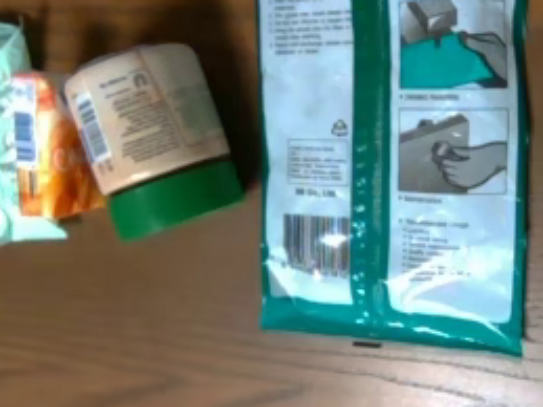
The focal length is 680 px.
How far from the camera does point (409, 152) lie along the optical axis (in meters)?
0.315

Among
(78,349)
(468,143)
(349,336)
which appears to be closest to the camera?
(468,143)

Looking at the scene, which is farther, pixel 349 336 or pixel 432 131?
pixel 349 336

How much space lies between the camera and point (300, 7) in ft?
1.101

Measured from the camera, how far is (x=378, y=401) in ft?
1.180

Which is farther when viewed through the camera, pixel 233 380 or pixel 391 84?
pixel 233 380

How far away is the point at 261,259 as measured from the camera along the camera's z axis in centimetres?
36.6

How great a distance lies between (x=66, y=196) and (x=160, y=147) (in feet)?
0.254

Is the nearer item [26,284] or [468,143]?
[468,143]

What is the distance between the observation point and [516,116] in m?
0.296

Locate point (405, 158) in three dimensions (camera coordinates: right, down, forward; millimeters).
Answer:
(64, -21, 317)

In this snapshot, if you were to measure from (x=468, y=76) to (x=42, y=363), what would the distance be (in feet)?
1.090

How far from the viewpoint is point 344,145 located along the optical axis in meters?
0.332

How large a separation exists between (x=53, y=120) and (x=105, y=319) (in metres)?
0.136

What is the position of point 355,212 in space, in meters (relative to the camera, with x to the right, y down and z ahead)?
(0.042, 0.005, 0.334)

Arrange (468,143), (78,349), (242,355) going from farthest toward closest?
(78,349) > (242,355) > (468,143)

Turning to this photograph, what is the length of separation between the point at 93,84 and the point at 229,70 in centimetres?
7.5

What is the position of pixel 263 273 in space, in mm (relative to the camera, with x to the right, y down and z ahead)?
(-3, 38, 365)

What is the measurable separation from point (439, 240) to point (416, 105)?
0.209ft

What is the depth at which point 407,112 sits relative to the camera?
12.31 inches

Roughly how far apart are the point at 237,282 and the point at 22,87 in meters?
0.149

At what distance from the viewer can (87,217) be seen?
42.8cm

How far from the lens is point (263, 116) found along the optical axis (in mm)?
357
